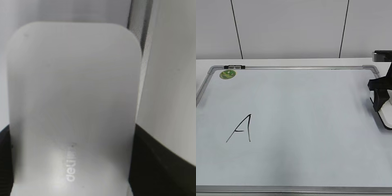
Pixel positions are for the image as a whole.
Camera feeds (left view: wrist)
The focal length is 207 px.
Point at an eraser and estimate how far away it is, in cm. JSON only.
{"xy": [72, 97], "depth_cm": 9.2}
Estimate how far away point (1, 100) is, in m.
0.17
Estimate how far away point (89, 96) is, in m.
0.09
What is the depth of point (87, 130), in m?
0.10
